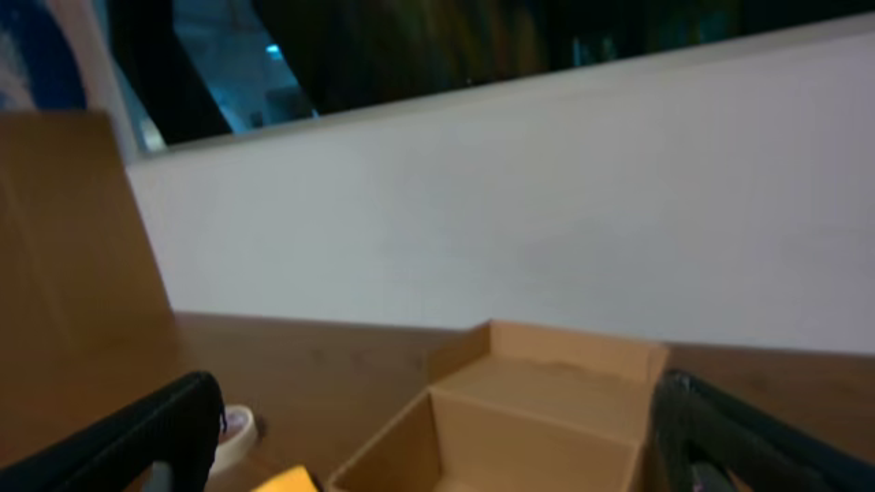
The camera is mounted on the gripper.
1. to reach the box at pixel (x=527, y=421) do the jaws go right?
yep
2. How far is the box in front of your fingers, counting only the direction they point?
7.9 inches
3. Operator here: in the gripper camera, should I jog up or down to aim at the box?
down
